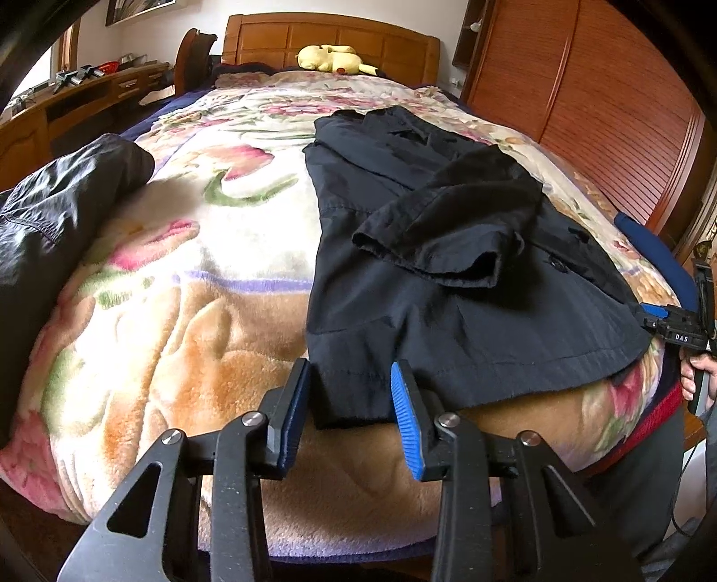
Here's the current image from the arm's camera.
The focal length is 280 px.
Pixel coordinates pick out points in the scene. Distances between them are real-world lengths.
<question>How far is the point at column 373, row 338 to the point at column 455, row 433?</question>
<answer>Roughly 2.7 inches in a straight line.</answer>
<question>Measure the straight-line distance from the point at column 318, row 126 to the point at column 512, row 273.</question>
<answer>Somewhere around 14.3 inches.</answer>
<question>Along the viewing direction, how far away is the point at column 373, row 338?</question>
<answer>Estimated at 5.1 inches.</answer>
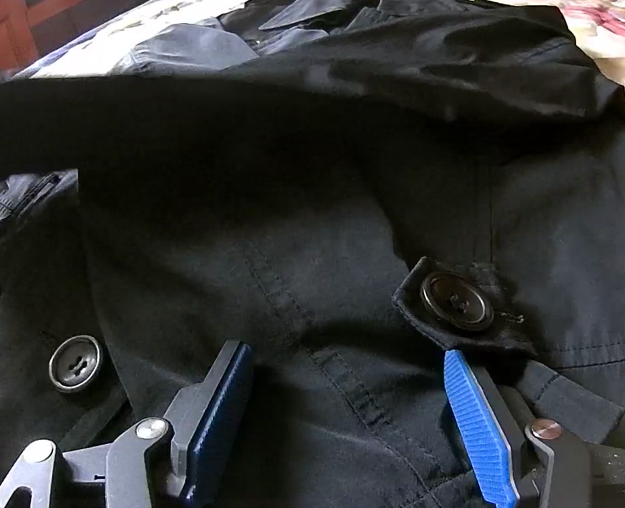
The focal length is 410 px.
<question>How far is the point at column 450, row 320 to the point at column 189, row 123?</question>
<answer>Roughly 4.6 inches in a straight line.</answer>
<question>Measure the straight-line distance from the point at column 302, row 351 to the point at column 323, row 285.</question>
<answer>Somewhere around 0.9 inches.</answer>
<question>Along the viewing direction, how far away is the point at column 302, row 351?</question>
<answer>Estimated at 4.4 inches.</answer>
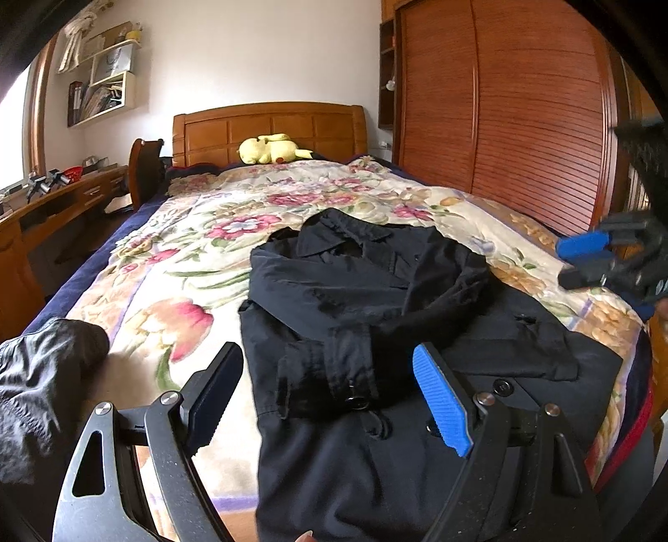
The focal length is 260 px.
<question>How far is the point at column 393, row 357 to the point at column 352, row 242?</question>
<answer>Roughly 13.0 inches in a straight line.</answer>
<question>Measure the straight-line distance from the point at column 326, row 281 to the point at column 182, row 347.</question>
<answer>Somewhere around 8.3 inches.</answer>
<question>Along the viewing direction, how far away is the point at column 521, row 195?</question>
<answer>Estimated at 30.2 inches.</answer>
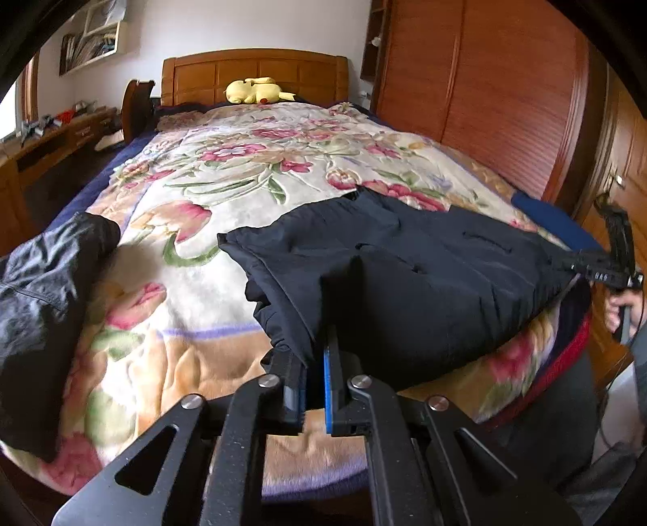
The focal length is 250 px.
<question>How far is the point at column 398, row 215 to the point at column 254, row 391?</question>
<answer>Roughly 12.8 inches in a straight line.</answer>
<question>Measure the straight-line distance from the point at column 343, row 64 to the point at column 148, row 161.</question>
<answer>Somewhere around 66.6 inches.</answer>
<question>Along the viewing direction, how far away is the point at column 495, row 196?</question>
<answer>Estimated at 23.2 inches.</answer>
